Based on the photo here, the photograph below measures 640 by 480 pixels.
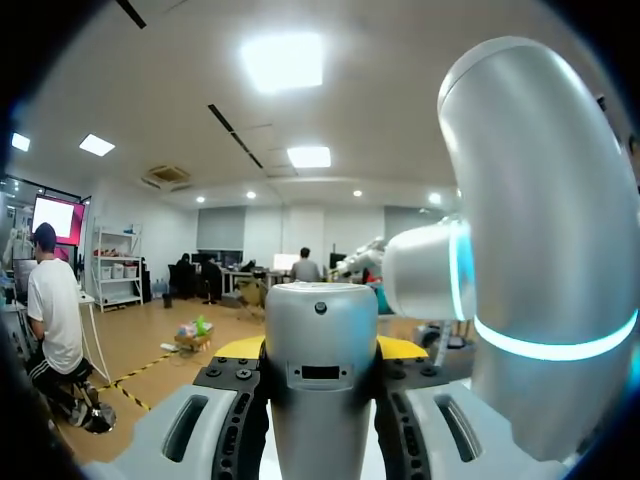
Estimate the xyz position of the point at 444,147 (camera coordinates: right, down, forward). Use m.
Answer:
(1.659, -1.396, 2.374)

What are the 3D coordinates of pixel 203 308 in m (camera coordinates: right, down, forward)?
(-2.464, 1.232, 3.662)

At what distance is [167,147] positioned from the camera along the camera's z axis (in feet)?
7.066

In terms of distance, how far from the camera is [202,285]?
4369mm

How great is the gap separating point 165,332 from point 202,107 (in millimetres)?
2870

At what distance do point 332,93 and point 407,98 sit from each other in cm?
74.2

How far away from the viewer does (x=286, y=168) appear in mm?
3378

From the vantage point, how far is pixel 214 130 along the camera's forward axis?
6.758ft

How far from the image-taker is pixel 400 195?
434.6 cm

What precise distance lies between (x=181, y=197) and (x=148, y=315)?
9.281 feet

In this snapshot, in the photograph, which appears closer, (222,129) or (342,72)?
(342,72)

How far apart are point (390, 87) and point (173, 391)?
323.1cm

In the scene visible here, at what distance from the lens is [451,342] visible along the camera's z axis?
1583mm

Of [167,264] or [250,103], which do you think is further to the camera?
[167,264]

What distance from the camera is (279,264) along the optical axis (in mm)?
4639

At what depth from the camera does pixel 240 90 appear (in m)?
1.477

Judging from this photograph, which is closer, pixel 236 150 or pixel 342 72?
pixel 342 72

